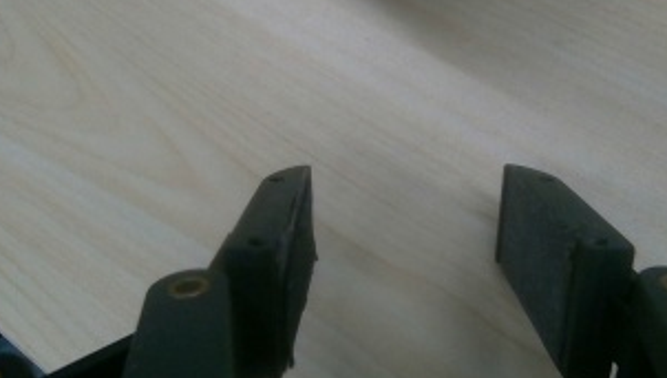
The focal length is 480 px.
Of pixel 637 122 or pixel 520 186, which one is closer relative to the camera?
pixel 520 186

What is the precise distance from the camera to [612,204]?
0.11 meters

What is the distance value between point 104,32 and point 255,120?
2.23 inches

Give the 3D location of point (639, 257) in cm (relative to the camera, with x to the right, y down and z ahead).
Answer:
(7.2, 1.6, 10.9)

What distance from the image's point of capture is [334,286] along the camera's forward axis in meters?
0.12

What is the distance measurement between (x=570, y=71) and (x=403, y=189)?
0.173 ft

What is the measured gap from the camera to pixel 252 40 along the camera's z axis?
0.13 meters

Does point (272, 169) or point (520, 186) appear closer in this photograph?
point (520, 186)

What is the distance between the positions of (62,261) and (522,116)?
0.13 meters

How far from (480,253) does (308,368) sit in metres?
0.05

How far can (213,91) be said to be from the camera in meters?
0.13

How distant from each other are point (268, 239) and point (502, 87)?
78 mm

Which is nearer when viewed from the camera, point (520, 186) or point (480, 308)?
point (520, 186)

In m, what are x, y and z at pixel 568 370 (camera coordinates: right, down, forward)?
(0.035, 0.027, 0.069)

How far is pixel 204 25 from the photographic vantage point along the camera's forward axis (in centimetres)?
13.7

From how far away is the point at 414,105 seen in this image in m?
0.12

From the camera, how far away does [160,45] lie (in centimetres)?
13.9

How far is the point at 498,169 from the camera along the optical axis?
0.385 feet

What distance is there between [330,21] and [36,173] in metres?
0.09

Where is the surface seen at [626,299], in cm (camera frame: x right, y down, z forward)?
(4.1, 1.5, 6.4)

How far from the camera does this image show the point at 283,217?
0.256 feet
